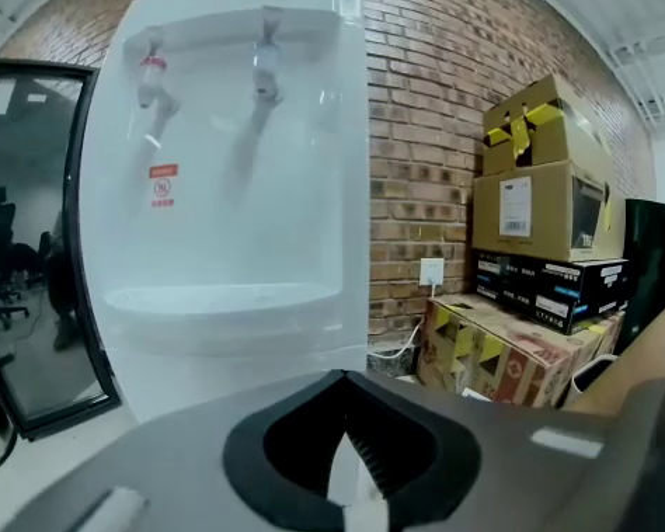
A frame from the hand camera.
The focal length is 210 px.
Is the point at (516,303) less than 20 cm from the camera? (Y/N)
N
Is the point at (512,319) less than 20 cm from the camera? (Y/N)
N
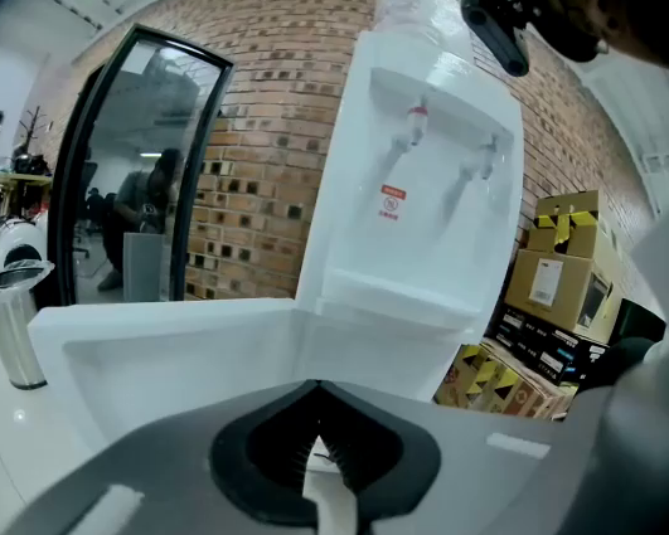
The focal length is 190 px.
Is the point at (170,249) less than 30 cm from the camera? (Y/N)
N
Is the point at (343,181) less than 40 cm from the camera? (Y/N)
Y
